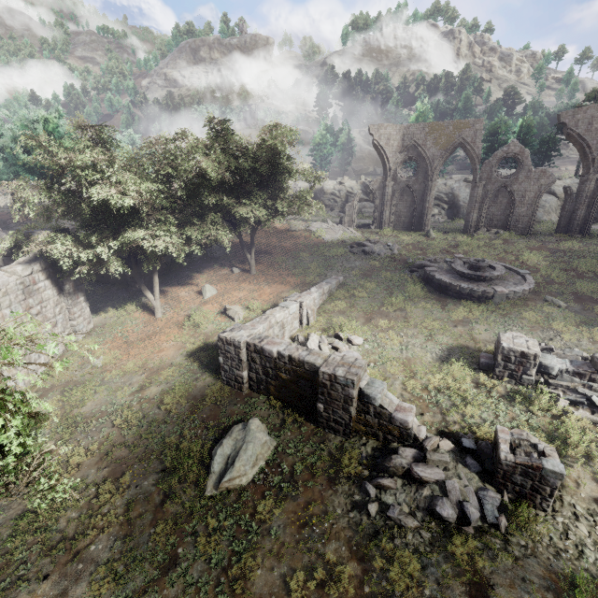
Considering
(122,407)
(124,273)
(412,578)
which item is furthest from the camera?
(124,273)

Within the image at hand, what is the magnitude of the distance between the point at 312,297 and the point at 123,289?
45.8ft

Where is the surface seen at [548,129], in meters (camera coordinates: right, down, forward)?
(64.28, -43.78, 77.19)

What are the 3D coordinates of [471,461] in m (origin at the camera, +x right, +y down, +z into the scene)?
(5.00, 4.70, 8.66)

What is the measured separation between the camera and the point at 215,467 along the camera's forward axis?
31.1 ft

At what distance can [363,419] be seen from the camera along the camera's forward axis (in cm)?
1014

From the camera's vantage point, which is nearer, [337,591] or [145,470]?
[337,591]

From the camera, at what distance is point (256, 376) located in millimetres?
12211

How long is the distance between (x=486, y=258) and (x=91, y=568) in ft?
87.0

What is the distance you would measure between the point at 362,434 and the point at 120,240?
44.0 ft

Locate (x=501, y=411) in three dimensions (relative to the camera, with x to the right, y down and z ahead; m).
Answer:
(7.27, 4.05, 10.74)

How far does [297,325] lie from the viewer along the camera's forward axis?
1612 cm

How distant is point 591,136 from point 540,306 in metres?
17.6

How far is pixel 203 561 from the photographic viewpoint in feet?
24.9

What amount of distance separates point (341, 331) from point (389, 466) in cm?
778

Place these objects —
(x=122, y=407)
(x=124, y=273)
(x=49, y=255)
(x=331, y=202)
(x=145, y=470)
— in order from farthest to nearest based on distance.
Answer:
(x=331, y=202) → (x=124, y=273) → (x=49, y=255) → (x=122, y=407) → (x=145, y=470)

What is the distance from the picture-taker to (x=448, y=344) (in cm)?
1428

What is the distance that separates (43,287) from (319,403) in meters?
14.0

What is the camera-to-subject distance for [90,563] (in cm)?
758

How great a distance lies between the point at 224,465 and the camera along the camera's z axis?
31.3 ft

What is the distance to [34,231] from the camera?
14172mm

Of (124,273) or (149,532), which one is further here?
(124,273)

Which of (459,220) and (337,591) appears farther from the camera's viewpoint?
(459,220)
